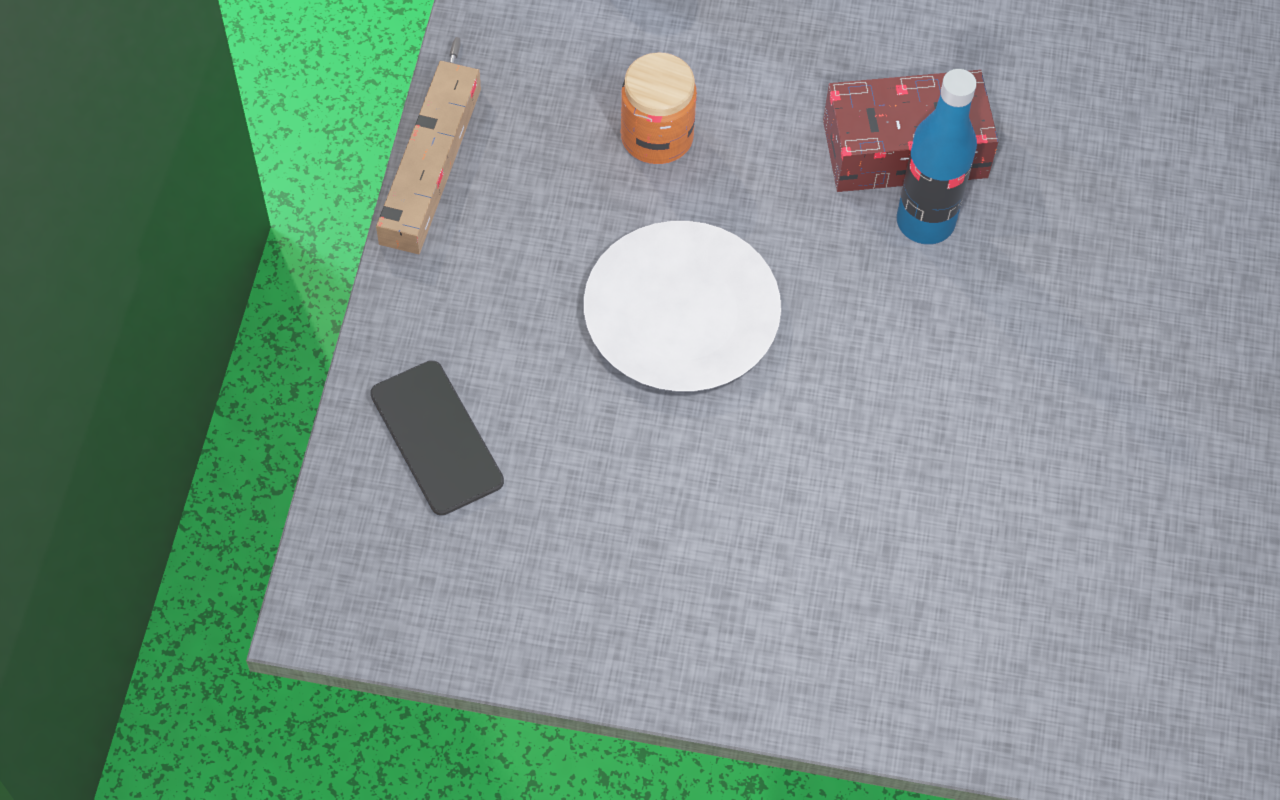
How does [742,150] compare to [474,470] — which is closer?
[474,470]

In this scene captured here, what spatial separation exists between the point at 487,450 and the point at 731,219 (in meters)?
0.354

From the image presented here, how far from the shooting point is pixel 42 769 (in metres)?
2.634

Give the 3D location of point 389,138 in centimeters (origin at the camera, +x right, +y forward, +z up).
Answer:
(-37.3, 335.4, 38.9)

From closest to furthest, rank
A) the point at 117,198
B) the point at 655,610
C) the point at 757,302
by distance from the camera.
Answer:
the point at 655,610
the point at 757,302
the point at 117,198

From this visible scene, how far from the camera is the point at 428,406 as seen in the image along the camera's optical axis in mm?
2138

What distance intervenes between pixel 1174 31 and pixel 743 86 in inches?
18.22

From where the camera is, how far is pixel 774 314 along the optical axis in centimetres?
218.3

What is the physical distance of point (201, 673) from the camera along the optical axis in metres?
2.953

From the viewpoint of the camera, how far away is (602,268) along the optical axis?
86.78 inches

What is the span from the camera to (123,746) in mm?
2904

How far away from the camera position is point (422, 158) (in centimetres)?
223.7

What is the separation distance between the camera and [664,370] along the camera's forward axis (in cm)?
215.8

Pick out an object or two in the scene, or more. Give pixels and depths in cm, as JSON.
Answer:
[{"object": "plate", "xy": [682, 306], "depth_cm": 220.0}, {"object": "box", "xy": [428, 157], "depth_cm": 223.7}]

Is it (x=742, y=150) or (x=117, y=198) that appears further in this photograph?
(x=117, y=198)

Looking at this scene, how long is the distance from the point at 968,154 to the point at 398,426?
1.953ft

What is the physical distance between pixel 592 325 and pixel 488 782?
0.924 metres

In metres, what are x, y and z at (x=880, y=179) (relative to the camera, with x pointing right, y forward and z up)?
(0.241, 2.259, 0.221)
